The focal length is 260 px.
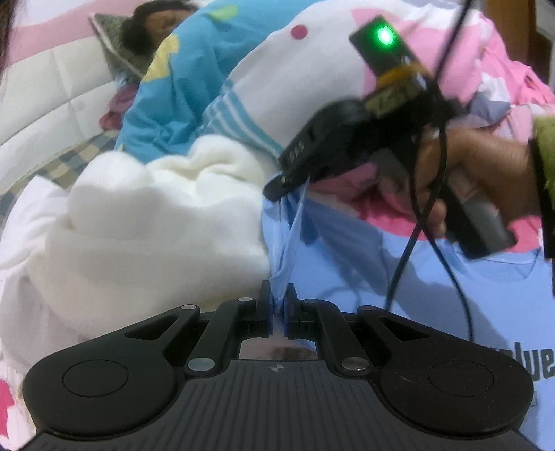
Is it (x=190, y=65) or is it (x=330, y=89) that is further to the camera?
(x=190, y=65)

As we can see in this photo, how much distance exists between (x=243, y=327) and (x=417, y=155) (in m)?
0.129

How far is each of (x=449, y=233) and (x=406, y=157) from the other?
63mm

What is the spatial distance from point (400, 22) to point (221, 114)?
28.3 centimetres

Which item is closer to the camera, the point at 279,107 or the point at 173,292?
the point at 173,292

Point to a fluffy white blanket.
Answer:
(145, 215)

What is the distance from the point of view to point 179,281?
150 millimetres

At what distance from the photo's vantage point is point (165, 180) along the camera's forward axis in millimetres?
311

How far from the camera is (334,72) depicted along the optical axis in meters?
0.235

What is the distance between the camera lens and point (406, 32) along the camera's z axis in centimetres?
23.8

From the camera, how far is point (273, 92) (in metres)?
0.258

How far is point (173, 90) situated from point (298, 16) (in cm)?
22.9

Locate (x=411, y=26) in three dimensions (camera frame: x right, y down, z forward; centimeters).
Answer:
(18.5, -27.9, 24.0)

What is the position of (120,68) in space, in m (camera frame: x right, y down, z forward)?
(-0.463, -0.457, 0.530)

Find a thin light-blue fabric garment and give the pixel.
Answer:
[347,250]

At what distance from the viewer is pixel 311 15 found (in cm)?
22.1

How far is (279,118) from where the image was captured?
27.1cm

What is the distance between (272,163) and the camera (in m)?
0.321

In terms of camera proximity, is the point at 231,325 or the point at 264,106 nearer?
the point at 231,325
